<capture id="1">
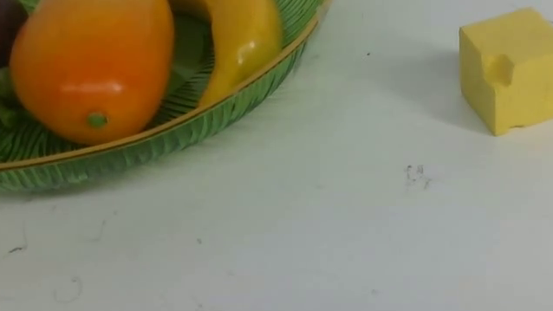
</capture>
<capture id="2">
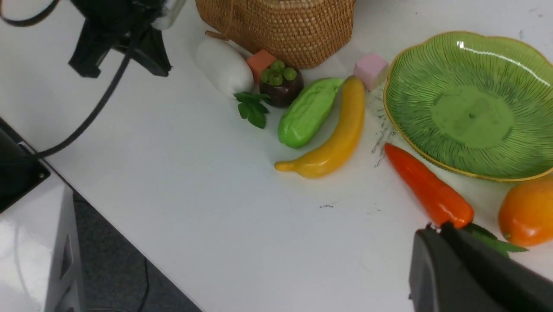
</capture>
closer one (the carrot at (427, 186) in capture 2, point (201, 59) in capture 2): The carrot at (427, 186) in capture 2.
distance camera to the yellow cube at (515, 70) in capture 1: 30.0 cm.
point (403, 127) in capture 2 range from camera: 52.2 cm.
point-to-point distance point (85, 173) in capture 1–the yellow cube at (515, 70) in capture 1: 17.3 cm.
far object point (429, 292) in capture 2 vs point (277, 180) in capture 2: Point (277, 180) in capture 2.
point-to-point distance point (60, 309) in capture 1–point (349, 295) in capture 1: 10.6 cm.
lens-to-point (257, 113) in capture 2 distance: 53.9 cm.
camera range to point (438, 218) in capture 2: 44.2 cm.
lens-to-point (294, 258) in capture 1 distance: 29.0 cm.
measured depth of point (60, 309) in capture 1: 29.4 cm.
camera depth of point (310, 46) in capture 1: 39.1 cm.
